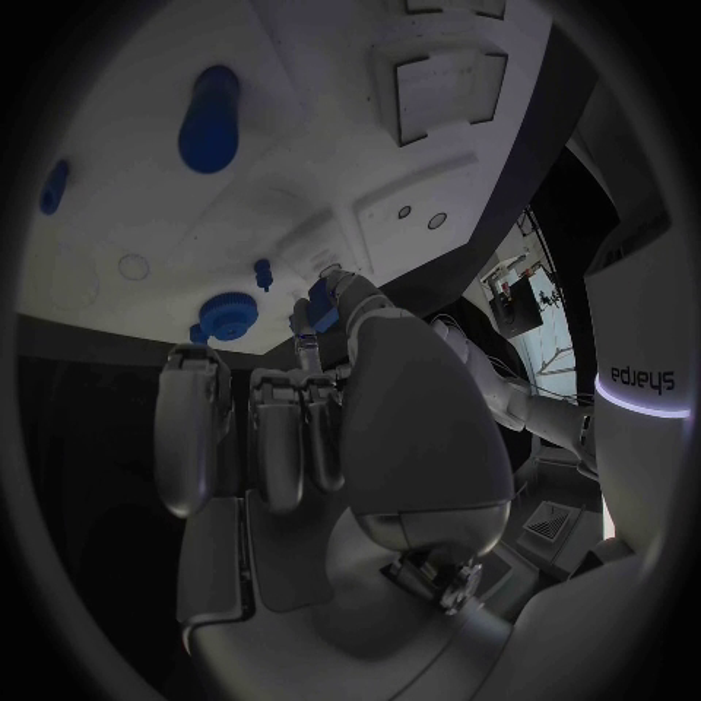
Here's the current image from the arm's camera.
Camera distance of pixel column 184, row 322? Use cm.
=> The depth is 16.1 cm.
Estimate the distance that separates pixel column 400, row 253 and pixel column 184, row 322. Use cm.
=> Roughly 24.8 cm in a straight line.
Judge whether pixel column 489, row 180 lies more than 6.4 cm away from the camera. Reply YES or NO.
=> YES
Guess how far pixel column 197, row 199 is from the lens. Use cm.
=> Maybe 7.2 cm.
